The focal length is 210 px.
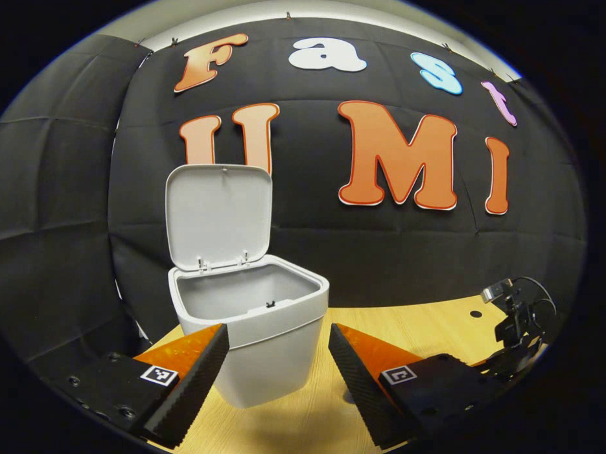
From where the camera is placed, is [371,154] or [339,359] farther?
[371,154]

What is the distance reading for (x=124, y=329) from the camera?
465 mm

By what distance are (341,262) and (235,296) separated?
31.1 centimetres

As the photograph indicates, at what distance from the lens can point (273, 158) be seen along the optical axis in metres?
0.518

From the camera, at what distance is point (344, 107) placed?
473 millimetres

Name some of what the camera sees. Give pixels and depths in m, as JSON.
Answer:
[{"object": "bin", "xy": [264, 344], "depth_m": 0.223}]

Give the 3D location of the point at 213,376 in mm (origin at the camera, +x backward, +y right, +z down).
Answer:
(-83, -50, 103)

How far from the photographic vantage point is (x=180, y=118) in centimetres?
50.7

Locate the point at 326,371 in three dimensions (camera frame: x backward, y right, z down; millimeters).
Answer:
(-370, 71, 384)

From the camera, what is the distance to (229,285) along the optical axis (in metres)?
0.390

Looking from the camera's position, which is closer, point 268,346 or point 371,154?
point 268,346

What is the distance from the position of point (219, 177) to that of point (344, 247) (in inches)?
14.98

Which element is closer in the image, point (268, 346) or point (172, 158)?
point (268, 346)

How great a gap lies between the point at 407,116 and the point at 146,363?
0.718 m

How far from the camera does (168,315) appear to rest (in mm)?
600

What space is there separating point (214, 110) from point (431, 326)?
102.6cm

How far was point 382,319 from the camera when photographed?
1.856ft

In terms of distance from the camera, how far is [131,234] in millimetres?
527
